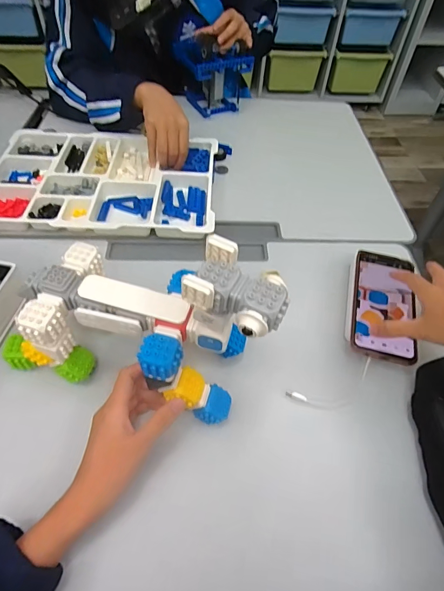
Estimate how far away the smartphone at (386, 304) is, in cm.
48.2
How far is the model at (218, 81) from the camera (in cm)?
81.8
